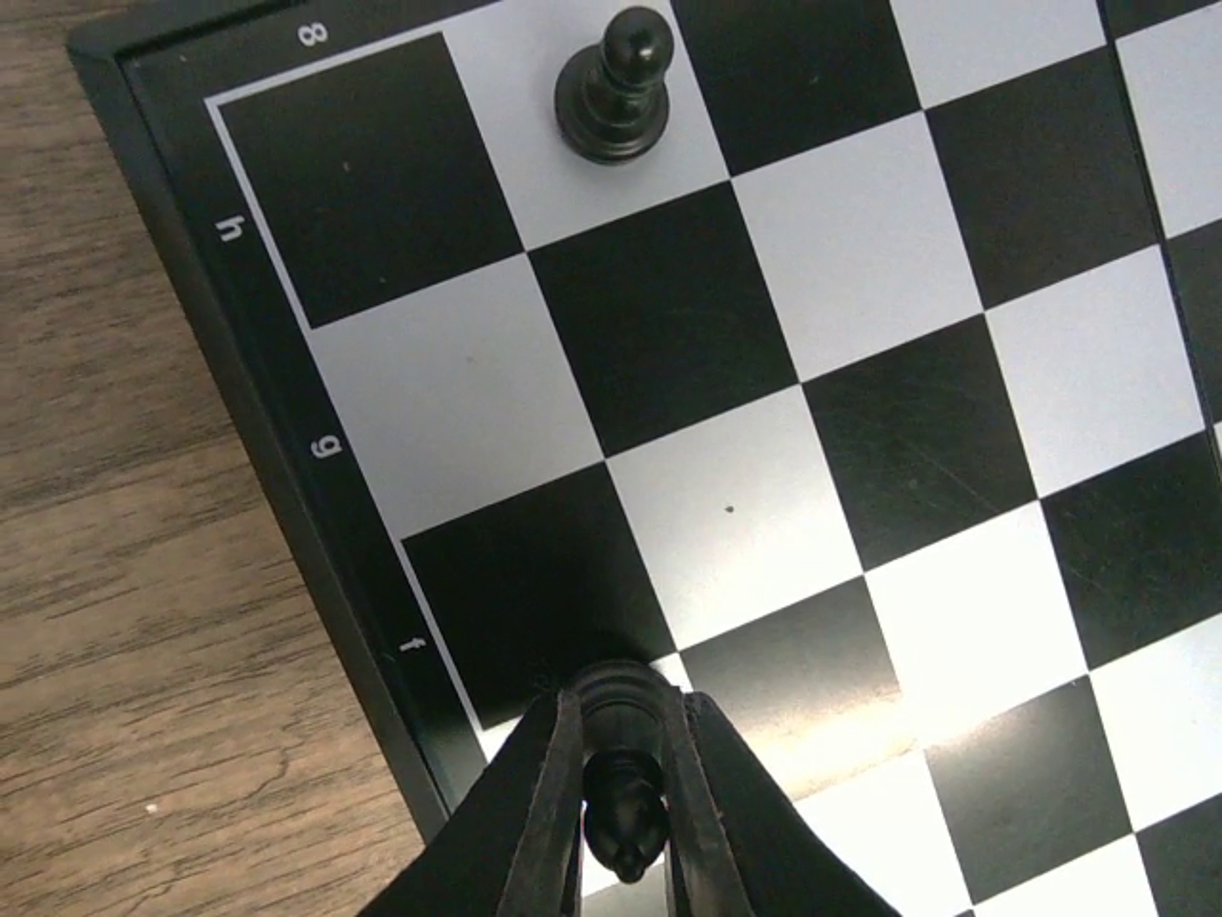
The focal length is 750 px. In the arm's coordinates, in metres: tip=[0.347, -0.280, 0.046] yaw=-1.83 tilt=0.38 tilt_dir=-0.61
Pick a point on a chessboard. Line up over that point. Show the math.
Chessboard: pixel (812, 409)
Spot straight below the gripper: (623, 737)
Gap right in the image ≈ 0.032 m
Gap up in the image ≈ 0.040 m
Image right, in the arm's axes = (cos(yaw), sin(yaw)) = (cos(-1.83), sin(-1.83)) = (-0.256, -0.967)
Image up, in the arm's axes = (-sin(yaw), cos(yaw)) = (0.967, -0.256)
Move = gap right * image right + gap up * image up = 0.032 * (-0.256, -0.967) + 0.040 * (0.967, -0.256) = (0.030, -0.041) m
Target = tip + move = (0.347, -0.280) + (0.030, -0.041) = (0.377, -0.321) m
Length of the move = sqrt(0.030^2 + (-0.041)^2) = 0.051 m
Lined up to begin with (within 0.02 m)? 0.051 >= 0.02, so no
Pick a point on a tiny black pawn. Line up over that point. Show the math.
Tiny black pawn: pixel (613, 104)
Spot straight below the gripper: (623, 737)
Gap right in the image ≈ 0.001 m
Gap up in the image ≈ 0.080 m
Image right, in the arm's axes = (cos(yaw), sin(yaw)) = (cos(-1.83), sin(-1.83)) = (-0.256, -0.967)
Image up, in the arm's axes = (-sin(yaw), cos(yaw)) = (0.967, -0.256)
Move = gap right * image right + gap up * image up = 0.001 * (-0.256, -0.967) + 0.080 * (0.967, -0.256) = (0.077, -0.021) m
Target = tip + move = (0.347, -0.280) + (0.077, -0.021) = (0.424, -0.301) m
Length of the move = sqrt(0.077^2 + (-0.021)^2) = 0.080 m
Lined up to begin with (within 0.02 m)? 0.080 >= 0.02, so no
